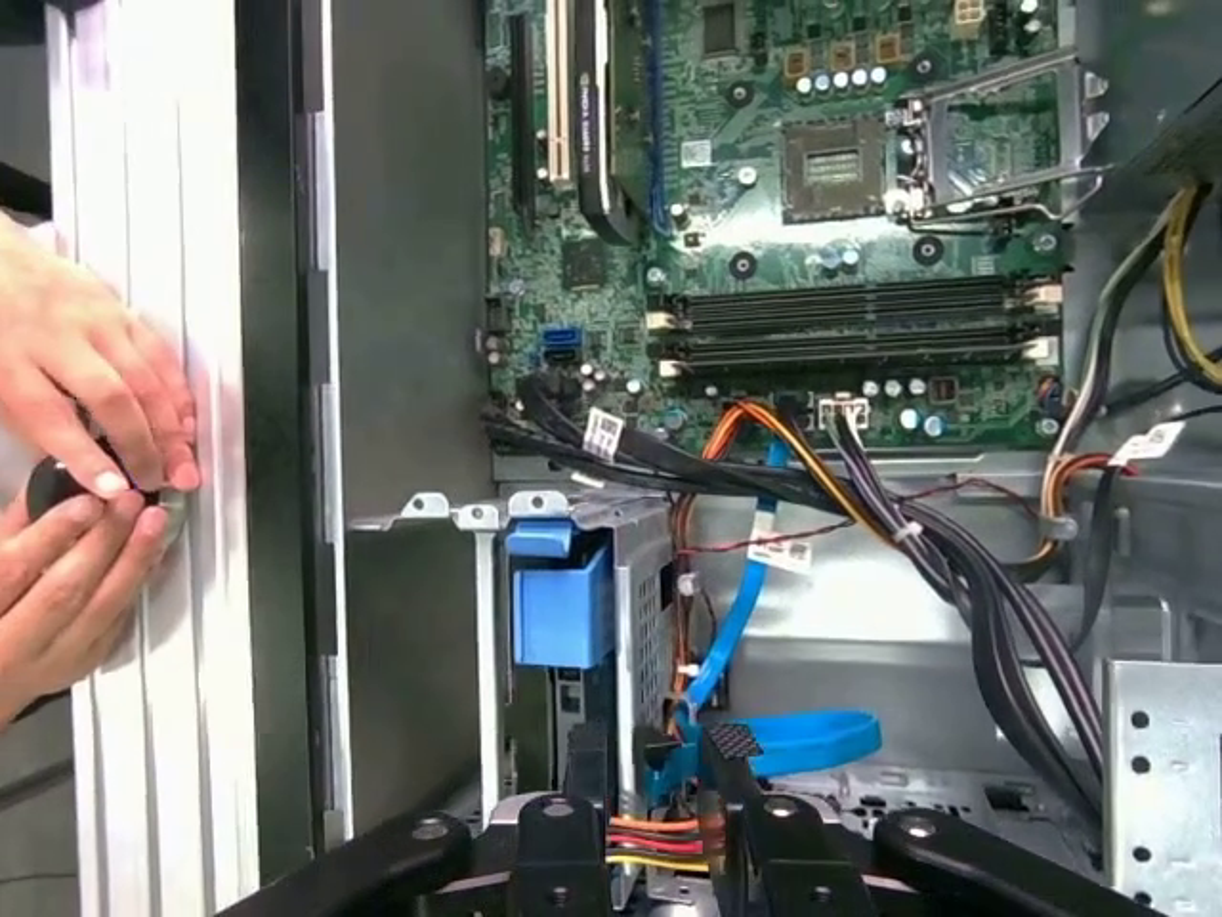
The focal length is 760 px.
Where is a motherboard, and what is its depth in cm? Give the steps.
Position in the image: (745, 201)
Endpoints: (489, 225), (1064, 225)
Size in the image = 1064 - 489 = 575 px
True size ≈ 24.4 cm
Distance = focal length × true size / size in the image = 760 × 24.4 / 575 = 32.3 cm
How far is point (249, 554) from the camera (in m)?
0.211
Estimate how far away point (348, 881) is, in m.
0.095
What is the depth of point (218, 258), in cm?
42.5
